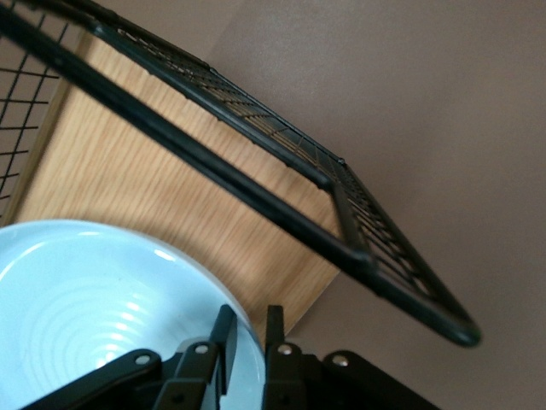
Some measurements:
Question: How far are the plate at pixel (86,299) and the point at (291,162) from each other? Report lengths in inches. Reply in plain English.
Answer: About 5.1 in.

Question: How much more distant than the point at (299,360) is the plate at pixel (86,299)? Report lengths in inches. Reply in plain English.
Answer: My estimate is 2.0 in.

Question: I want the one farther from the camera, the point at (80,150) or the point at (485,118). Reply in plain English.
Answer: The point at (485,118), I'd say.

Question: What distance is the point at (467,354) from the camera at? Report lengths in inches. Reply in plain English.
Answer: About 13.0 in.

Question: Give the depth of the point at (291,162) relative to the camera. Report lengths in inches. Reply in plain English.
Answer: Depth: 4.1 in.

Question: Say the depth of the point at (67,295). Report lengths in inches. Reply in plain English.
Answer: Estimated at 6.4 in.

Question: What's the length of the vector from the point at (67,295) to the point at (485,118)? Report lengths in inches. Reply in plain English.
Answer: About 12.8 in apart.

